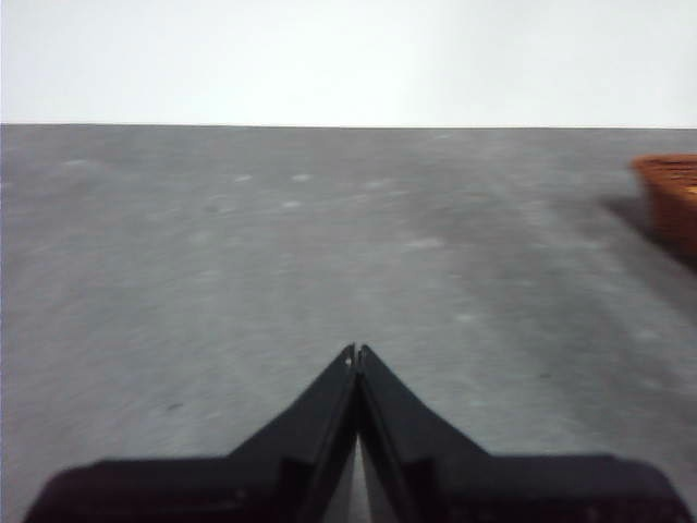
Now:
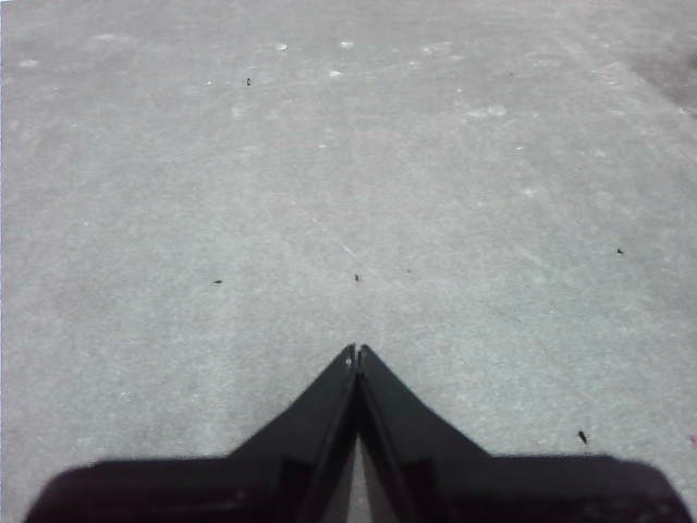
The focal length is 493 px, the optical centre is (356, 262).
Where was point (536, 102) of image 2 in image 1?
[469, 235]
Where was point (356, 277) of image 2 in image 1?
hidden
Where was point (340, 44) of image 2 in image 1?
[295, 177]
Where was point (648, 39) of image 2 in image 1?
[560, 180]
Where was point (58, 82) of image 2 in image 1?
[24, 205]
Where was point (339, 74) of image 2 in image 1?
[295, 205]
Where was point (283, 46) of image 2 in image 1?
[243, 177]
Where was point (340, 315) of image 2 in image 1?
hidden
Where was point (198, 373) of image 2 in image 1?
hidden
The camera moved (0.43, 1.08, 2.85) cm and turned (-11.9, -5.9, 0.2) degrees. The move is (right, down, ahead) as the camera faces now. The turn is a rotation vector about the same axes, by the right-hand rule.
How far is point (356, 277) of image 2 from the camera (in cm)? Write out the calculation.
In image 1: hidden, so can't triangulate
Depth ≈ 25.9 cm
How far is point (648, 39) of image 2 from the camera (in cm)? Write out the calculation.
In image 1: (560, 180)
Lens distortion: small
With the camera's turn undone = (560, 180) rotated by (11.9, 5.9, -0.2) degrees = (637, 61)
Disparity in y = 61 - 39 = 22 px
Pixels from centre = 61 - 262 = -201 px
Depth = (focal length · move down - pixels from centre · move ahead) / disparity = (493 · 1.08 - (-201) · 2.85) / 22 = (532.44 - (-572.85)) / 22 = 1105.29 / 22 = 50.2 cm
